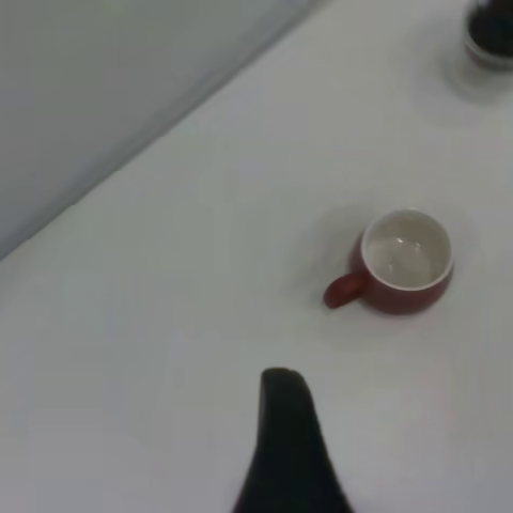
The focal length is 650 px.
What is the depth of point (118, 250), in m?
0.75
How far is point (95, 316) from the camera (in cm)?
73.4
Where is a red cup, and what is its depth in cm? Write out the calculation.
Pixel: (402, 255)
Opposite edges: (375, 306), (431, 217)
Size in the image = √((431 - 375)² + (306 - 217)²) = 105 px
Physical size ≈ 10.2 cm
Depth = focal length · physical size / size in the image = 650 · 10.2 / 105 = 63.1 cm
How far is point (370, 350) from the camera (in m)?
0.66
